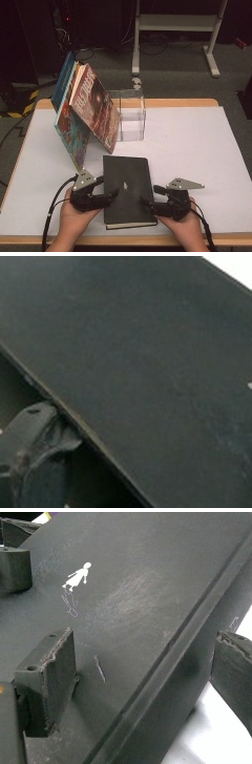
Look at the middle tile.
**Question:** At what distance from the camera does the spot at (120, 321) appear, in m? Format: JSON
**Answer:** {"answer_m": 0.149}

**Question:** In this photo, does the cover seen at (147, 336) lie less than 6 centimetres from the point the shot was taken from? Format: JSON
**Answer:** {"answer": false}

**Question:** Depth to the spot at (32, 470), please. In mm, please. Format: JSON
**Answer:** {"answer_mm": 72}

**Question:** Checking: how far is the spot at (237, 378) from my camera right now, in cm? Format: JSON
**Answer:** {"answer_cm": 14.4}

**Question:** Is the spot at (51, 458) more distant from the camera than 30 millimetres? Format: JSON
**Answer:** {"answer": true}

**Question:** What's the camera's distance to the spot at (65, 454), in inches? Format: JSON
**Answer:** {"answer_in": 3.3}

